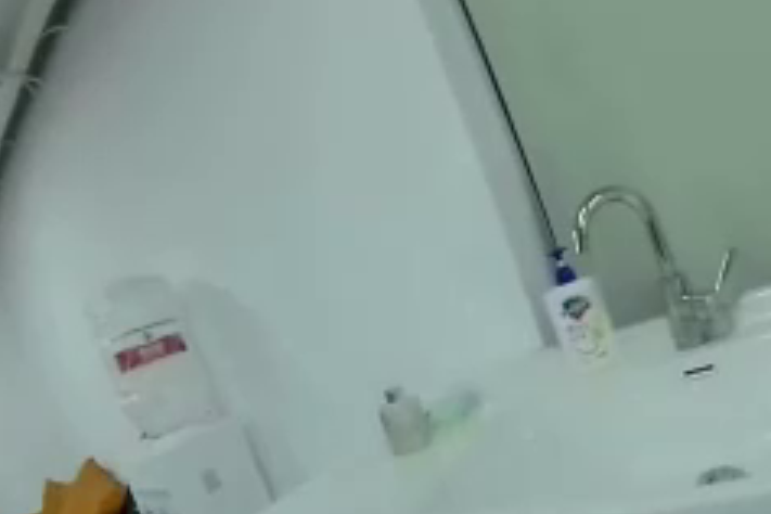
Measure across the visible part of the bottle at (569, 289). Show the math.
Real span ≈ 18.9 cm
Edge pixels: (556, 248), (594, 362)
Apparent span = √((594 − 556)² + (362 − 248)²) = 120 px
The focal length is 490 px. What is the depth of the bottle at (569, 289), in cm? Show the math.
Distance = focal length × real span ÷ apparent span = 490 × 18.9 ÷ 120 = 77.2 cm
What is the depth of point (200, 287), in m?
1.441
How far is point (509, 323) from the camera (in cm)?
89.6
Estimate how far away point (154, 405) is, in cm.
129.4
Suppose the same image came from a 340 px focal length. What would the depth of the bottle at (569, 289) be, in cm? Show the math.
Distance = focal length × real span ÷ apparent span = 340 × 18.9 ÷ 120 = 53.5 cm
